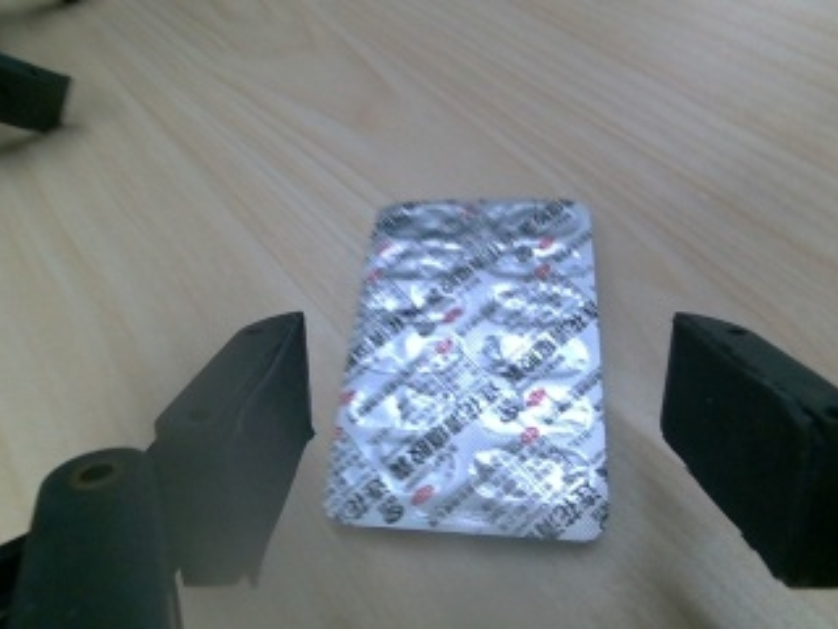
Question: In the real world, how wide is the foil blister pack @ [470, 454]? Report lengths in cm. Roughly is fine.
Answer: 6 cm or so.

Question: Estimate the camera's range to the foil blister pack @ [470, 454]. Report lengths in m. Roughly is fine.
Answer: Approximately 0.12 m.

